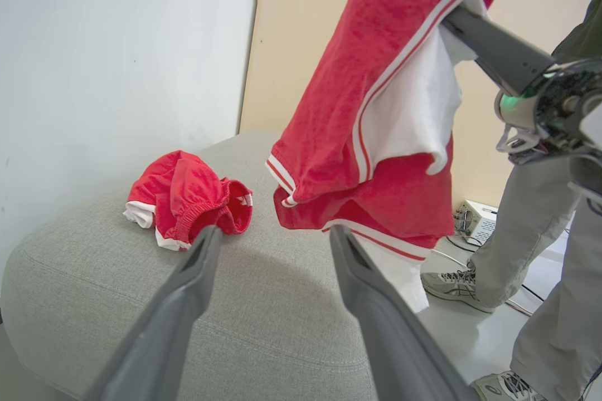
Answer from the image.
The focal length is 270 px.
[request] How far does the camera sit from the small white box, in cm?
[reply] Roughly 140.5 centimetres from the viewpoint.
[request] Compared to 9 centimetres, is the red garment at (182,201) wider? True or false?
[reply] True
